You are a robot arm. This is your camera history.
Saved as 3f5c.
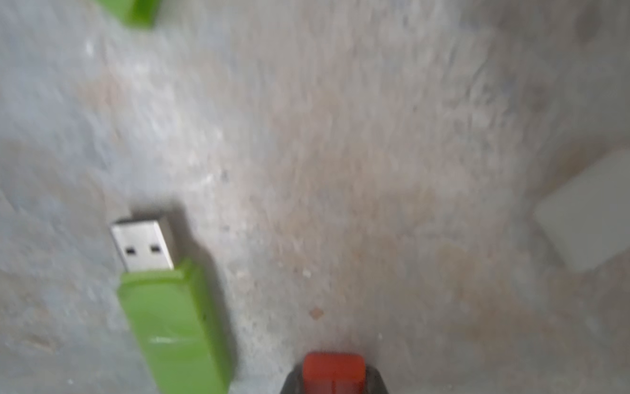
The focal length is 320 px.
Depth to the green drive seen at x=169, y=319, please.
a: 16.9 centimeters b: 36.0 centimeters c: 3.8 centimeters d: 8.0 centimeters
d
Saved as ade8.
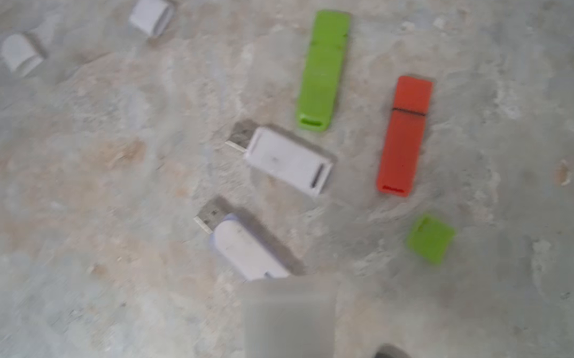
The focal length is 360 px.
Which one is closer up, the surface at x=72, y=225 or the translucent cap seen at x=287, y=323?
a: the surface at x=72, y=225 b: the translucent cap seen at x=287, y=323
b
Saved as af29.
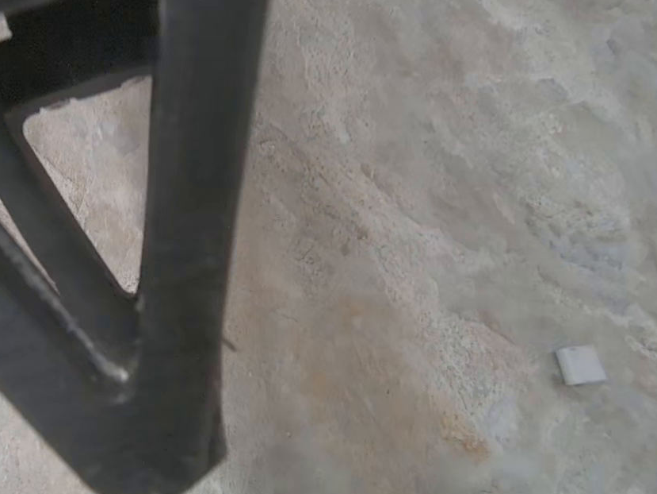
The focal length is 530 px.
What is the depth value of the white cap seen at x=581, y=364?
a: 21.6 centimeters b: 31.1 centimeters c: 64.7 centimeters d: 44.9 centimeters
b
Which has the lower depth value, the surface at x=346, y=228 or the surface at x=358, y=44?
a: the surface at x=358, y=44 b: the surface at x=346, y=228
b
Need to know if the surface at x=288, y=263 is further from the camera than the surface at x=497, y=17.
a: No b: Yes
a
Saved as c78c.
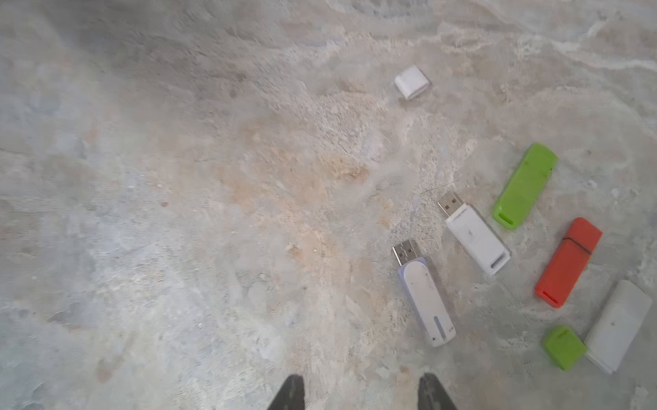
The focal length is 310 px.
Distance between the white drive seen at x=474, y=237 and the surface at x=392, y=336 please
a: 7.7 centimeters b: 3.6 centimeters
a
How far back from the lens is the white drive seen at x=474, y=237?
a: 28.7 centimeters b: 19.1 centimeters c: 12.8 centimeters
b
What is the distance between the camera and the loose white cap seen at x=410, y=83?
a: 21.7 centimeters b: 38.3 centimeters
a
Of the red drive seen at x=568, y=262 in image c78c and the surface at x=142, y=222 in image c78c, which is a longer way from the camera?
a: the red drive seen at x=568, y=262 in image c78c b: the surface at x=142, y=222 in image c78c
b
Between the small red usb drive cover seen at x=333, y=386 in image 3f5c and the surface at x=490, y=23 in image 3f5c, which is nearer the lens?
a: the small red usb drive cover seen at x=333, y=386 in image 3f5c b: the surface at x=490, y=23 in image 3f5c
b
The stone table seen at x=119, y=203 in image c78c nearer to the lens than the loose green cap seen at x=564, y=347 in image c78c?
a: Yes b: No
b
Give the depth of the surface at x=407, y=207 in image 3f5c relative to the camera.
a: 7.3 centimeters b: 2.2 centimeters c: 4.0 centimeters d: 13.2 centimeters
a
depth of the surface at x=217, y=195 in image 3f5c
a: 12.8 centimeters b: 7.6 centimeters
b
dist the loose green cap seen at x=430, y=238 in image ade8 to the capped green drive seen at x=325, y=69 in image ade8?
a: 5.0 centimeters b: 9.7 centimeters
b
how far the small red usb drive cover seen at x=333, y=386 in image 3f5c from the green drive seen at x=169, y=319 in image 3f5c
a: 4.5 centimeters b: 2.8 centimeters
a
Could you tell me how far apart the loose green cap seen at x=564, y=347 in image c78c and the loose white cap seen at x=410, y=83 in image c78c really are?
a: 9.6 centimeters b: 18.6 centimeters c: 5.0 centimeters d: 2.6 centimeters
b
